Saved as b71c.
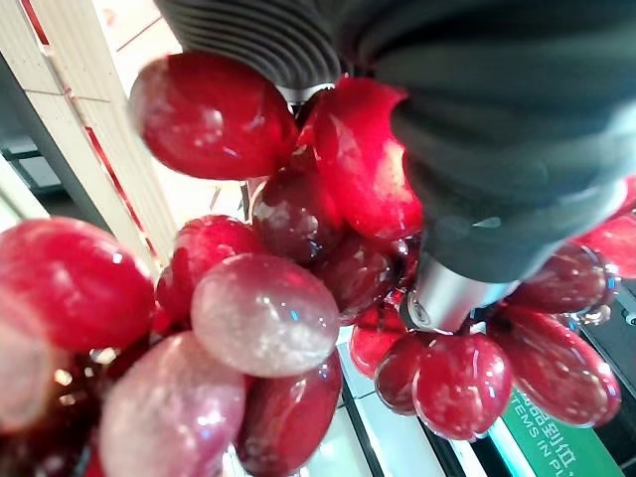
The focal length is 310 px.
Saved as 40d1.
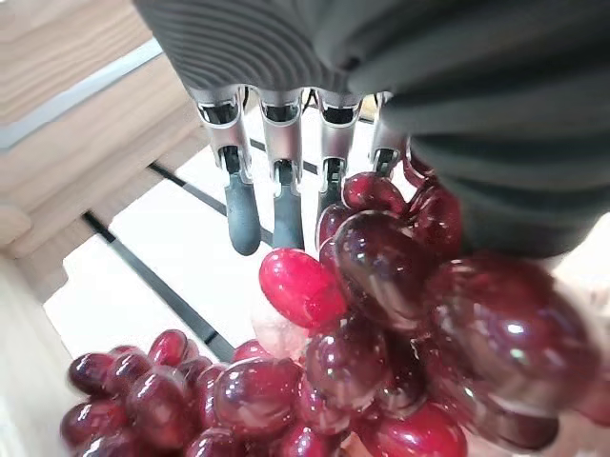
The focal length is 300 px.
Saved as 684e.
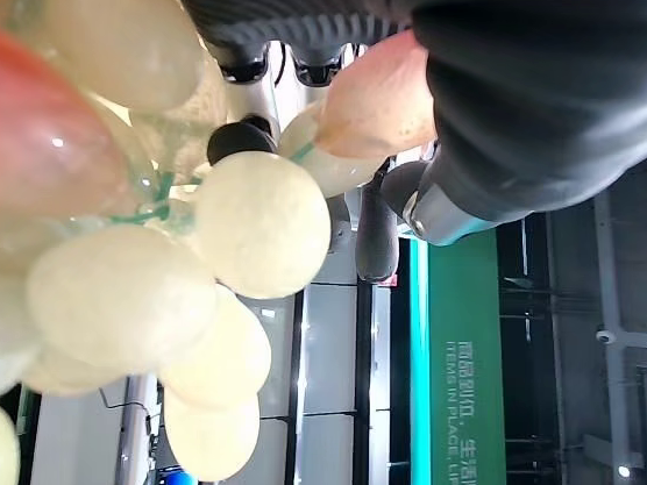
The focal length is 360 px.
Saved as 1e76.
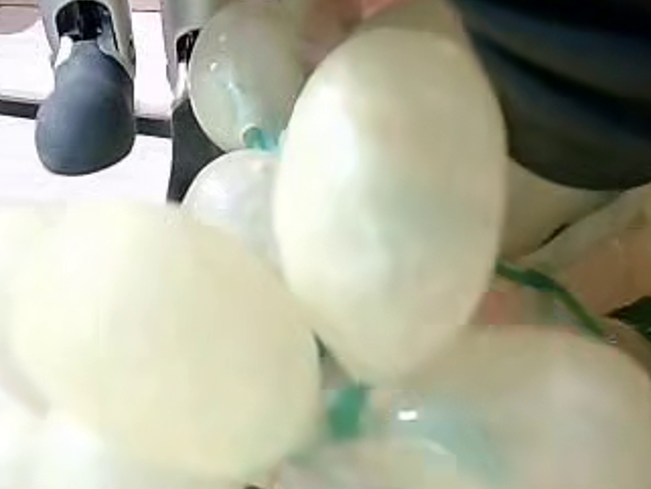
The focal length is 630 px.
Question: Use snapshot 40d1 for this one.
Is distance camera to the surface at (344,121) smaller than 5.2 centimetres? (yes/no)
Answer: No.

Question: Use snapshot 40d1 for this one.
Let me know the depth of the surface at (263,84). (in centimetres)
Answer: 8.0 centimetres.

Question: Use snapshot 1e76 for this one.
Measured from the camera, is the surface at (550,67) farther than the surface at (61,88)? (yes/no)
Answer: No.

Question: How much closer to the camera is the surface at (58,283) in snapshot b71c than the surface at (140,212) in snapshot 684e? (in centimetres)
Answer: 2.4 centimetres.

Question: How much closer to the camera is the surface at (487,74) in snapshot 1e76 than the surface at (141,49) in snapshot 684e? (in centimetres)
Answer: 2.4 centimetres.

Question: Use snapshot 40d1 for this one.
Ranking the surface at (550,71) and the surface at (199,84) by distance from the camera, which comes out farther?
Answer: The surface at (199,84).

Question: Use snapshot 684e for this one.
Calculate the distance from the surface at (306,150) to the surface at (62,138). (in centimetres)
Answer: 5.5 centimetres.

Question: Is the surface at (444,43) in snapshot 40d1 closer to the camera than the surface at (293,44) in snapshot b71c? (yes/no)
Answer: Yes.

